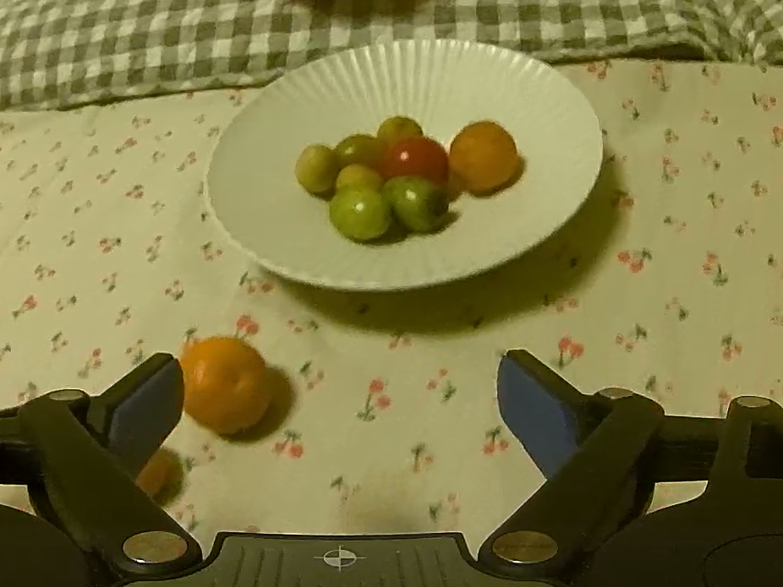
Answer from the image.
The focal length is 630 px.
Kindly provide the distance between the white ribbed plate at column 441, row 83 and the small orange at column 484, row 155. Use millimetres.

94

need width of the small orange at column 484, row 155
Use millimetres.

36

I'd like to know the distance between the grey checked blanket at column 145, row 18 and the red fruit at column 423, row 155. Use millimetres.

296

